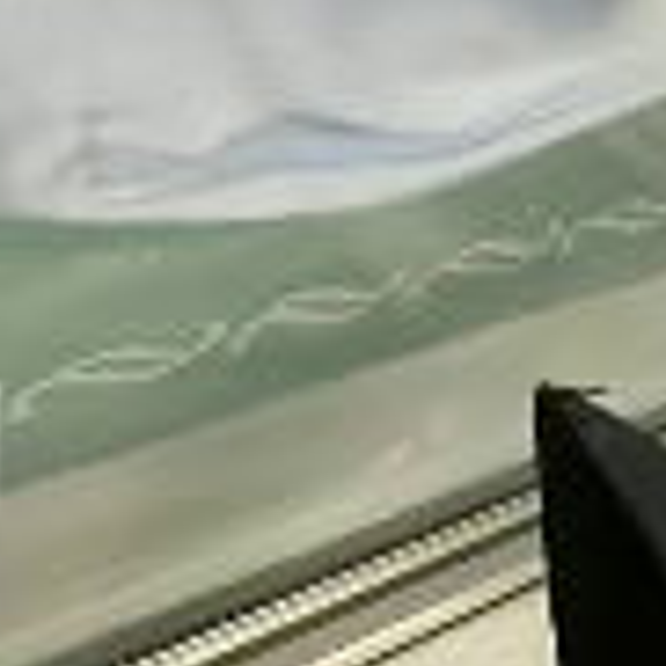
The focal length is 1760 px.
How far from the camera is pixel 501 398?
0.320m

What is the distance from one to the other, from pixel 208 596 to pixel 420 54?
0.113 meters

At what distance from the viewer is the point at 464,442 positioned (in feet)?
1.063

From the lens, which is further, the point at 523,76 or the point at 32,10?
the point at 523,76

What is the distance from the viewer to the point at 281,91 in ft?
0.711

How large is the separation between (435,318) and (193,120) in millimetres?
84

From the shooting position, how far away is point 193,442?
0.263 m

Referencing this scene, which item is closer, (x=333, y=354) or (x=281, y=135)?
(x=281, y=135)

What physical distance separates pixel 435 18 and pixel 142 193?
4.5 cm

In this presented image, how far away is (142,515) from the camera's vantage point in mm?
268

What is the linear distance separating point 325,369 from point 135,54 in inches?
3.48

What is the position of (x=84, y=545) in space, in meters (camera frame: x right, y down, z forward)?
(-0.037, 0.031, 0.263)

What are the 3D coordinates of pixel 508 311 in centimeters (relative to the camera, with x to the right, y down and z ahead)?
(3.0, -0.4, 29.8)

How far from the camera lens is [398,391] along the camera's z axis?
0.292m

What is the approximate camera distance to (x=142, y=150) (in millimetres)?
207

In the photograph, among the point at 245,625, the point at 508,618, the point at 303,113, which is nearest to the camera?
the point at 303,113

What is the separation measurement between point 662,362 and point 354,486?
0.083 m

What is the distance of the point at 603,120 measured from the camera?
0.274 meters

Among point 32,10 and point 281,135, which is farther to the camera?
point 281,135

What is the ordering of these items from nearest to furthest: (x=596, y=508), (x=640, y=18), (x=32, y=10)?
(x=596, y=508) → (x=32, y=10) → (x=640, y=18)

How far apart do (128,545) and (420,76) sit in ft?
0.290

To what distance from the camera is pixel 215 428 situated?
264 millimetres

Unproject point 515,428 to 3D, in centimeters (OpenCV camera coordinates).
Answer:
(3.4, 1.8, 33.3)
